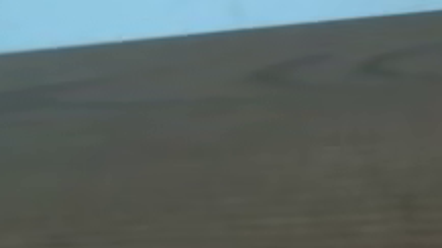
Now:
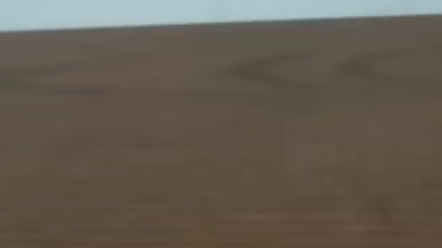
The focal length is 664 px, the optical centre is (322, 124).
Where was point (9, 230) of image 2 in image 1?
[39, 246]
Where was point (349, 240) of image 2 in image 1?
[375, 240]
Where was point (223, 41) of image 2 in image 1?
[241, 48]
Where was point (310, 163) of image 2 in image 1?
[333, 165]
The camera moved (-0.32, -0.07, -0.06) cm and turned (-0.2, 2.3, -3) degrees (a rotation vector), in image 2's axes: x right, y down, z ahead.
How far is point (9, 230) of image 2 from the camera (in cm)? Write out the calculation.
Match in image 1: (39, 246)
Lens distortion: small
With the camera's turn undone = (39, 246) rotated by (0.2, -2.3, 3) degrees = (1, 230)
Shift in x = 1 - 9 = -8 px, too small to triangulate
Depth ≈ 37.0 cm
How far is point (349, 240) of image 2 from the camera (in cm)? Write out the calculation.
Match in image 1: (375, 240)
Lens distortion: small
With the camera's turn undone = (375, 240) rotated by (0.2, -2.3, 3) degrees = (342, 239)
Shift in x = 342 - 349 = -7 px, too small to triangulate
Depth ≈ 35.7 cm
